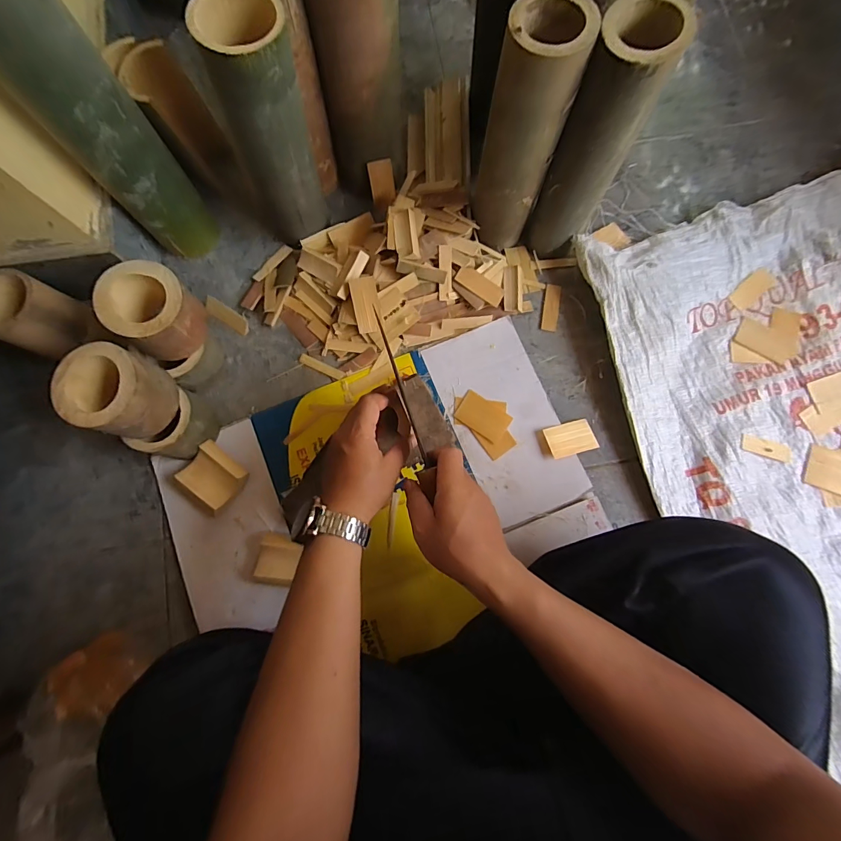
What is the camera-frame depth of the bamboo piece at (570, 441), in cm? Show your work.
Opposite edges: (545, 446), (593, 432)
True span across the line of sight ≈ 6.7 cm
Apparent span = √((593 - 545)² + (446 - 432)²) = 50 px
Focal length ≈ 400 px
Depth = focal length · true span / apparent span = 400 · 6.7 / 50 = 53.6 cm
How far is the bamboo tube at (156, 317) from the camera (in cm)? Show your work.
Opposite edges: (100, 275), (206, 340)
True span across the line of sight ≈ 14.7 cm
Apparent span = √((206 - 100)² + (340 - 275)²) = 124 px
Depth = focal length · true span / apparent span = 400 · 14.7 / 124 = 47.4 cm
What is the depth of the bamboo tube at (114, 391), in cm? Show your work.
Opposite edges: (50, 391), (178, 391)
True span across the line of sight ≈ 14.6 cm
Apparent span = 178 - 50 = 128 px
Depth = focal length · true span / apparent span = 400 · 14.6 / 128 = 45.6 cm
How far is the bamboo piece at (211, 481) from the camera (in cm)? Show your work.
Opposite edges: (192, 459), (235, 497)
True span across the line of sight ≈ 7.6 cm
Apparent span = √((235 - 192)² + (497 - 459)²) = 57 px
Depth = focal length · true span / apparent span = 400 · 7.6 / 57 = 53.3 cm
